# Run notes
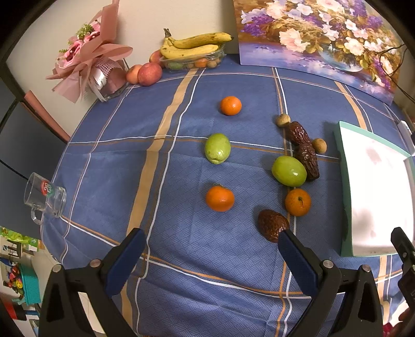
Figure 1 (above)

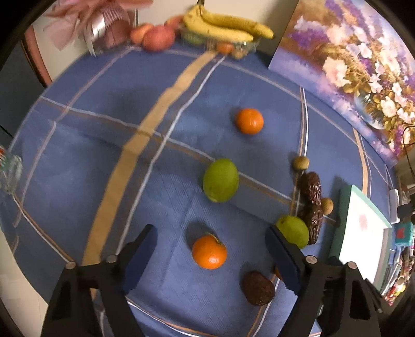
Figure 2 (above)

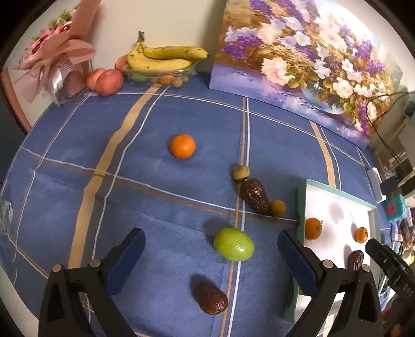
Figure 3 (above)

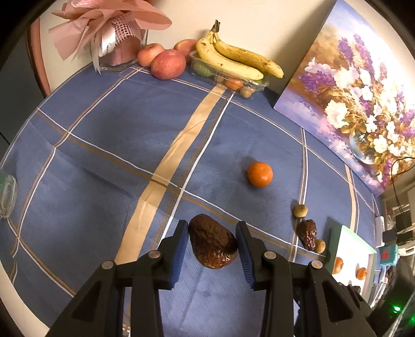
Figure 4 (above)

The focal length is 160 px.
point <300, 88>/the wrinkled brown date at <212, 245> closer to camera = the wrinkled brown date at <212, 245>
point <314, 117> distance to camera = 12.3 in
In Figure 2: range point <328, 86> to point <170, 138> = 15.2 in
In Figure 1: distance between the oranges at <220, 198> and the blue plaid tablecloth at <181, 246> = 3.3 in
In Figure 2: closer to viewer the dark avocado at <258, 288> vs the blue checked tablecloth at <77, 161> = the dark avocado
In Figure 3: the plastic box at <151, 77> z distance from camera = 12.4 in
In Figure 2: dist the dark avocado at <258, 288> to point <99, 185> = 8.8 in
